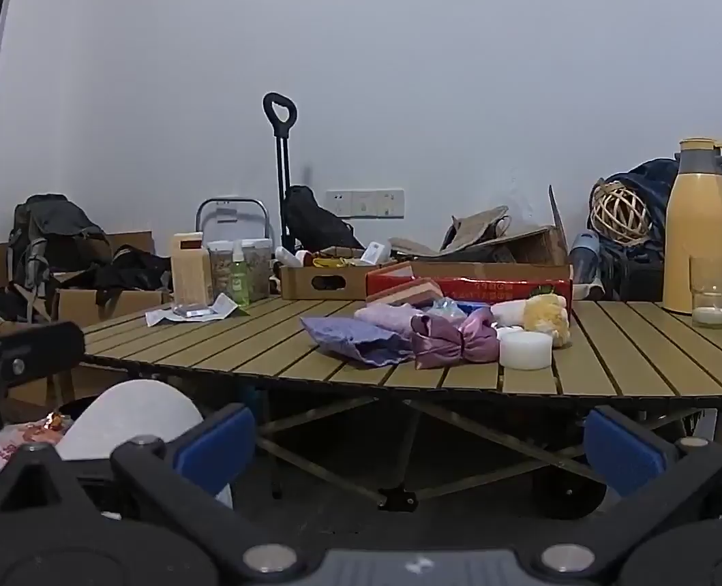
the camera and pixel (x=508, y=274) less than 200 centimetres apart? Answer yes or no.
yes

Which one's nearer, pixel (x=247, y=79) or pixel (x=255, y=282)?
pixel (x=255, y=282)

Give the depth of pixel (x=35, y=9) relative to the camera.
approx. 161.1 centimetres

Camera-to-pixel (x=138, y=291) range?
approx. 114.2 centimetres

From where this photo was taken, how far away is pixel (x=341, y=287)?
approx. 100.5 centimetres

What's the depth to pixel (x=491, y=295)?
approx. 73.6 centimetres

